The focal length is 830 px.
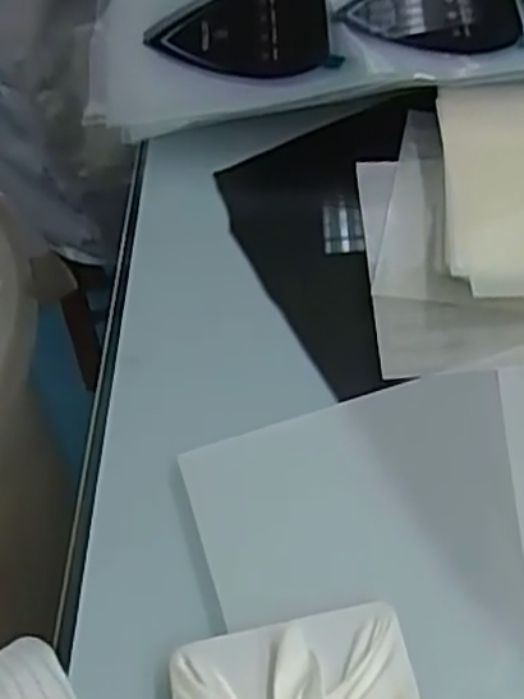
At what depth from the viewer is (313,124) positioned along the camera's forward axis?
415 mm

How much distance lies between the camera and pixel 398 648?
23.6 cm

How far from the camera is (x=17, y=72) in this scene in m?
0.886

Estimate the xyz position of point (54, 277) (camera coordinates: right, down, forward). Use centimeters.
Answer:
(-18.1, -6.0, 77.1)

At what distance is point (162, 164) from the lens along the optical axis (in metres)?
0.411

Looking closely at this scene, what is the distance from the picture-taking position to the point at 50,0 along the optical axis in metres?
0.849

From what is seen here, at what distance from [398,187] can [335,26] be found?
0.082 m

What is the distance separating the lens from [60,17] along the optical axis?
2.818ft

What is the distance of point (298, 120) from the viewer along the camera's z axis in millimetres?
409

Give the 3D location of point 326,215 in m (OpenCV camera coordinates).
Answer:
(0.034, -0.068, 0.440)

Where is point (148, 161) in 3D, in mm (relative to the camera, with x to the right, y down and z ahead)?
(-51, -86, 411)

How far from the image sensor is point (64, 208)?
1068 mm

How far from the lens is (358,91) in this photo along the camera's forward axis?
390mm
